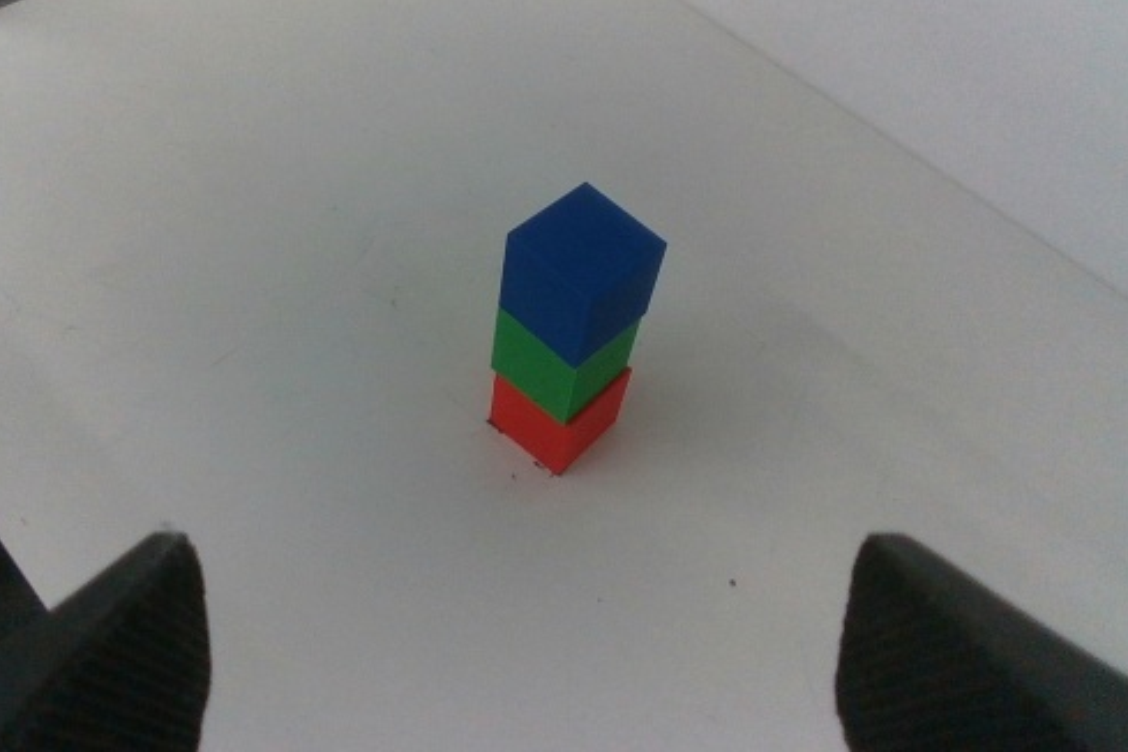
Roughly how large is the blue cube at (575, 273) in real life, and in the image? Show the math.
Physical span ≈ 6.5 cm
Endpoints: (530, 329), (626, 214)
Span in pixels = √((626 - 530)² + (329 - 214)²) = 150 px
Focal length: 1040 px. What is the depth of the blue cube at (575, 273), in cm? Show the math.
Depth = focal length · physical span / span in pixels = 1040 · 6.5 / 150 = 45.1 cm
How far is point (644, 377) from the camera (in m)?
0.583
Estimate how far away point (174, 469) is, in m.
0.535
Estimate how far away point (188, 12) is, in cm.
73.9
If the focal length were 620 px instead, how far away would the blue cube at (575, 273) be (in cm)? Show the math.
Depth = focal length · physical span / span in pixels = 620 · 6.5 / 150 = 26.9 cm
